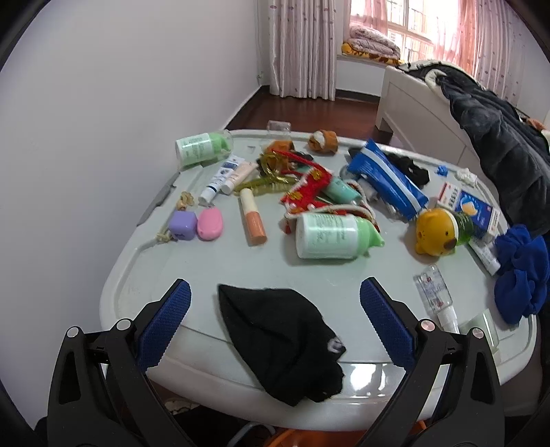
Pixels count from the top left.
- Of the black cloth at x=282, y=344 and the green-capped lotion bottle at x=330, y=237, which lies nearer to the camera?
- It's the black cloth.
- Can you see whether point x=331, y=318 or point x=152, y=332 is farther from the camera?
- Point x=331, y=318 is further.
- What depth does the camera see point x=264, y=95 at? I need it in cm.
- Point x=264, y=95 sits about 165.2 cm away.
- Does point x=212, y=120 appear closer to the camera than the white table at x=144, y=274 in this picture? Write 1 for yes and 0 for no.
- 0
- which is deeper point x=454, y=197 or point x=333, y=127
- The more distant is point x=333, y=127.
